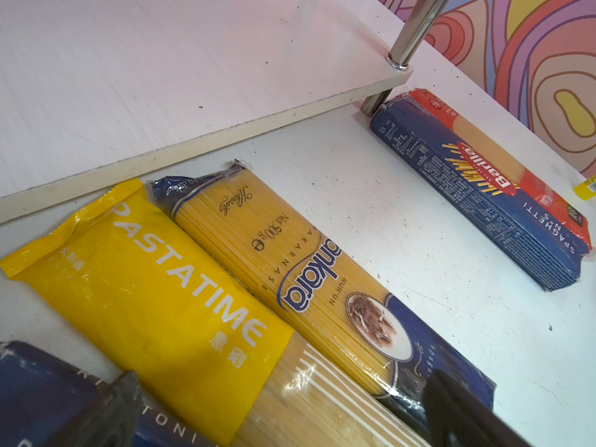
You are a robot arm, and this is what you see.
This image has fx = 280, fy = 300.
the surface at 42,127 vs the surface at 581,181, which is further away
Farther: the surface at 581,181
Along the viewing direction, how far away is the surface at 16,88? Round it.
Maybe 16 cm.
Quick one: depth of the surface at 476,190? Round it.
The depth is 33 cm.
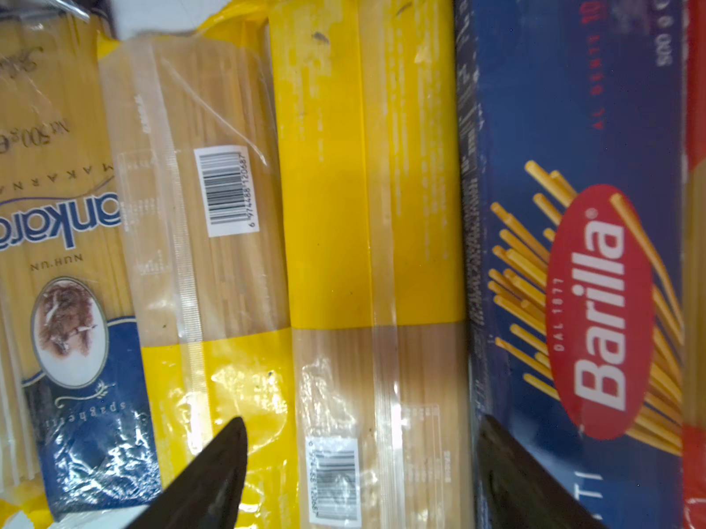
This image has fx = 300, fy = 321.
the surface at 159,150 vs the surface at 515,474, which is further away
Farther: the surface at 159,150
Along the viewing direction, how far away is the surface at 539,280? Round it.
Maybe 11 cm.
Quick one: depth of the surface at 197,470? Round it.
The depth is 7 cm.
